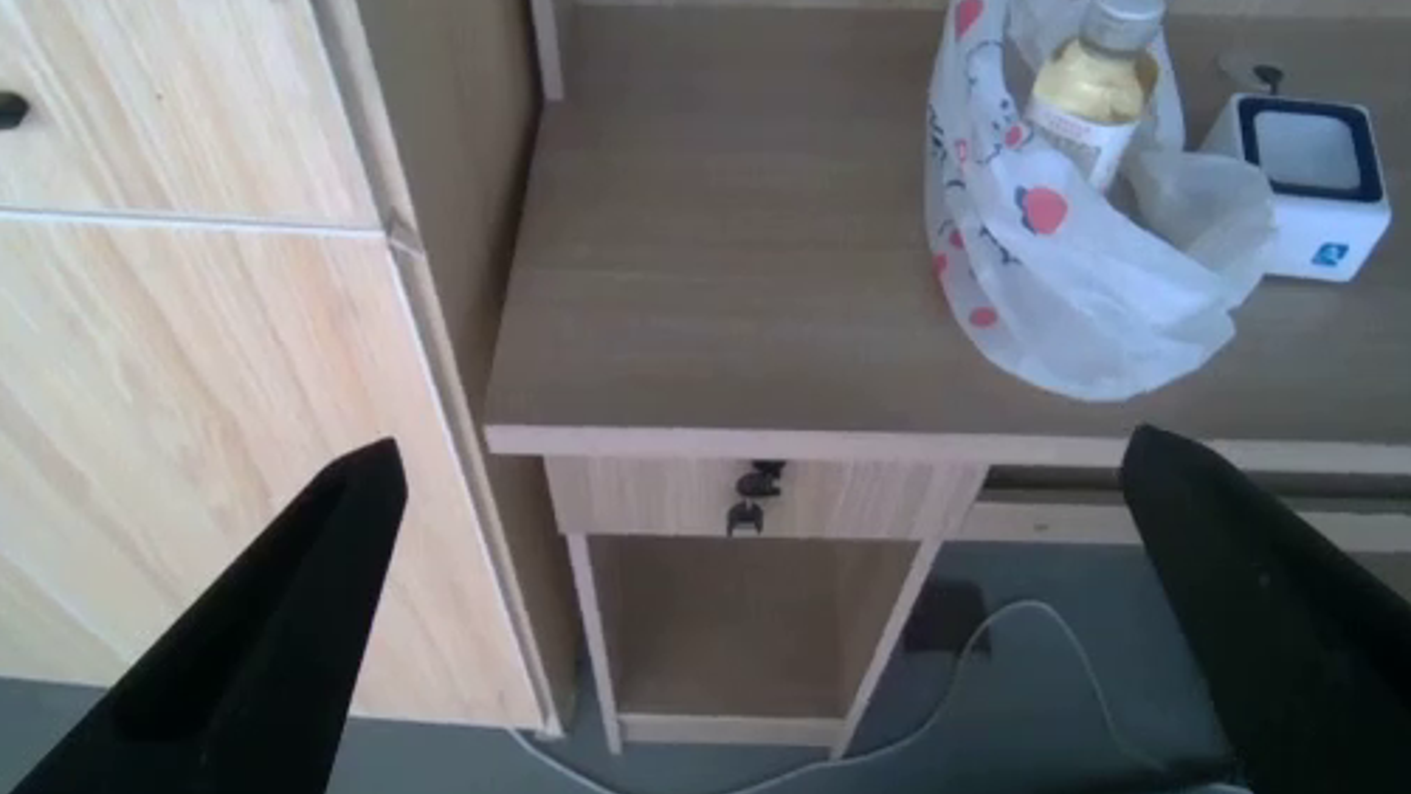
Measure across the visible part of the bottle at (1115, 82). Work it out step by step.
Actual size ≈ 5.6 cm
Opposite edges: (1055, 57), (1148, 97)
Size in pixels = √((1148 − 1055)² + (97 − 57)²) = 101 px
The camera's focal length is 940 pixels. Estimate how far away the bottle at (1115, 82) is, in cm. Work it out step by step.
Depth = focal length × actual size / size in pixels = 940 × 5.6 / 101 = 52.1 cm
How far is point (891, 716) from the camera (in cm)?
119.3
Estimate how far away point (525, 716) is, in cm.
106.5
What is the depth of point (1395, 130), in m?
0.73
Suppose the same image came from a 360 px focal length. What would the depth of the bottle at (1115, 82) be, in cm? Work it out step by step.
Depth = focal length × actual size / size in pixels = 360 × 5.6 / 101 = 20.0 cm
